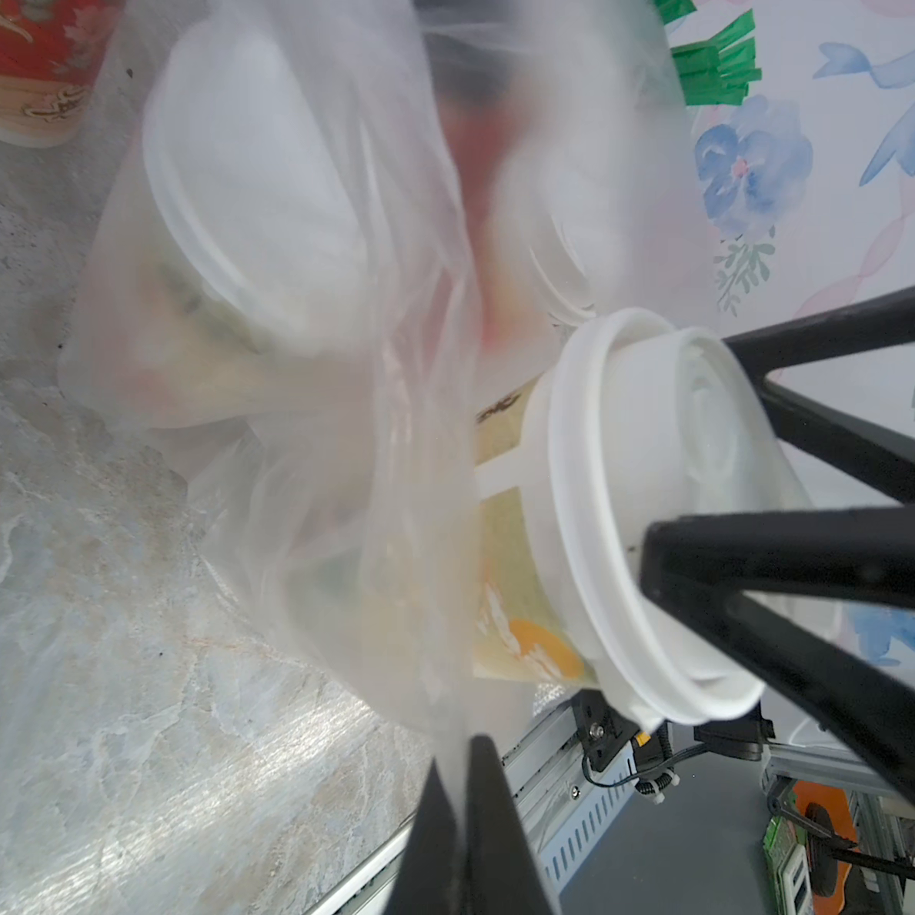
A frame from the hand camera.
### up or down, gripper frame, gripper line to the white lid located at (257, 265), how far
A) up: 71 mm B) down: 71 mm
A)

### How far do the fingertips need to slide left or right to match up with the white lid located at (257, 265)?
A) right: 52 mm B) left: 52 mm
B)

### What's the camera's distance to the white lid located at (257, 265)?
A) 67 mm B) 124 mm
B)

